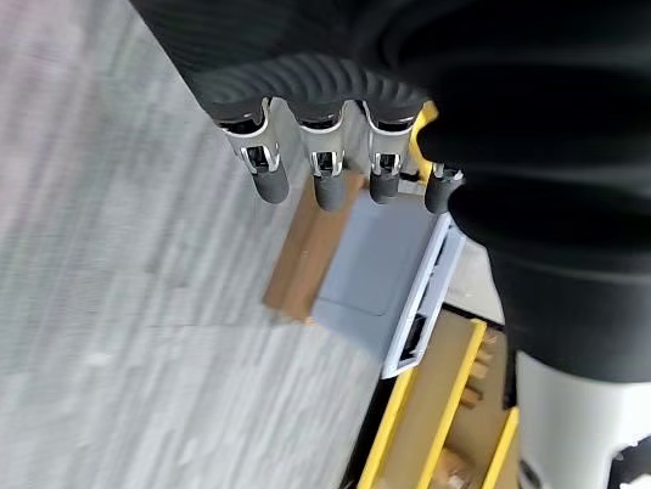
Looking through the camera, pixel (531, 280) is about 57 mm away.
Of pixel (200, 39) and pixel (33, 301), the camera is closer to pixel (200, 39).
In the comparison between pixel (562, 425) and pixel (307, 287), the closer to the camera is pixel (562, 425).
distance from pixel (562, 425) to pixel (531, 280) is roughly 25 mm
